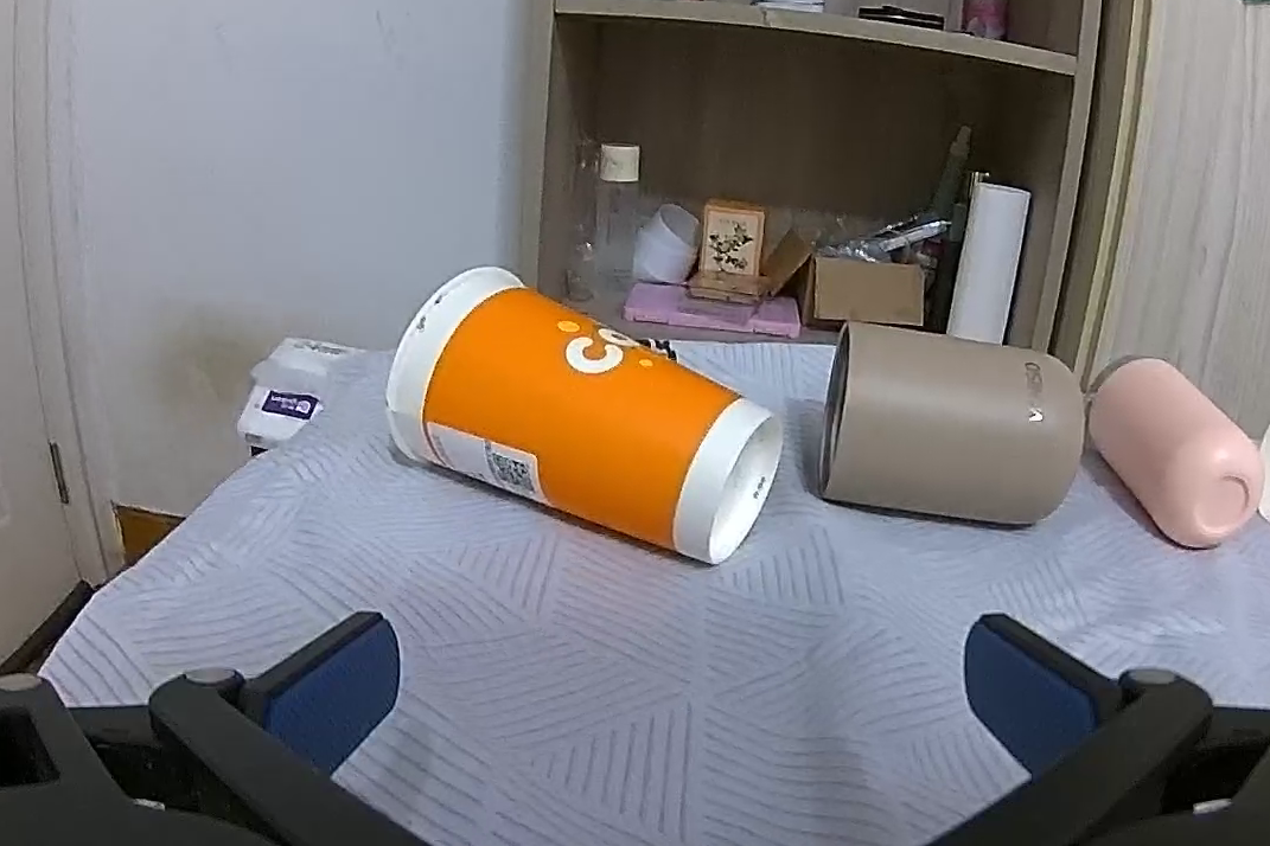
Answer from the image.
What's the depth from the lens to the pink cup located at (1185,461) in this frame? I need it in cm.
34.8 cm.
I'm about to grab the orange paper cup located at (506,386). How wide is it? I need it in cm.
7.0 cm.
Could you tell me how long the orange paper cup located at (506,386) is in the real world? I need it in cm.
15.3 cm.
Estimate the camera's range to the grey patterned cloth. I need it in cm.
25.1 cm.
